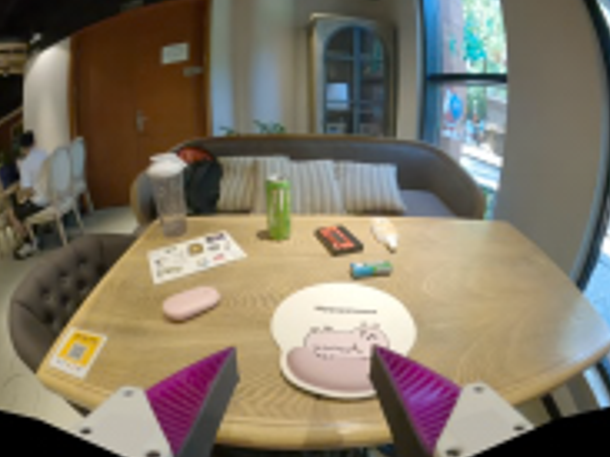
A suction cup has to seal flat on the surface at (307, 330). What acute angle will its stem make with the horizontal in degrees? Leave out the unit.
88
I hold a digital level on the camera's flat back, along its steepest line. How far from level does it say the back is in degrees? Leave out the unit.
64
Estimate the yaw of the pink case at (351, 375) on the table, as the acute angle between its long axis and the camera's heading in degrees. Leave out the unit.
73
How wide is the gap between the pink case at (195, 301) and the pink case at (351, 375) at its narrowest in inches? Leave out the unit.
6.6
